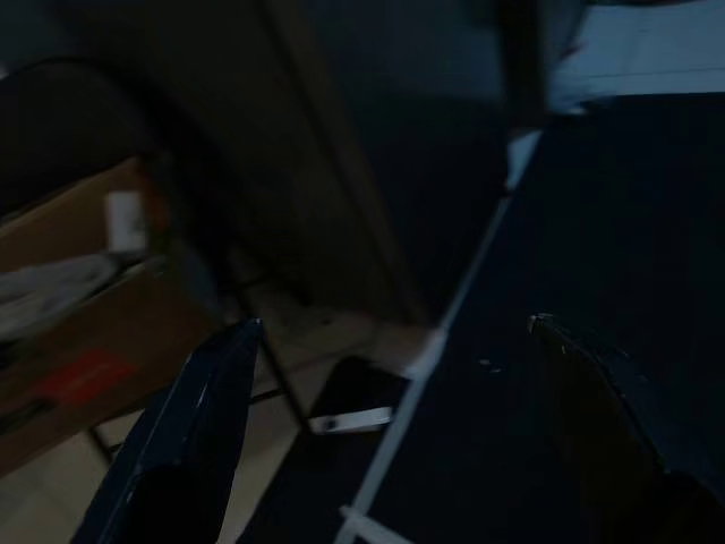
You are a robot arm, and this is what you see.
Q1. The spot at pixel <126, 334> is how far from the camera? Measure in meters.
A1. 0.531 m.

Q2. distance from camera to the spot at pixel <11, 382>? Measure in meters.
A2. 0.504 m.

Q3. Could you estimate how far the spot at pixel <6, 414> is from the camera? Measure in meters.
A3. 0.524 m.

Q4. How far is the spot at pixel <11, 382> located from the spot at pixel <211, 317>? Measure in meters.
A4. 0.220 m.

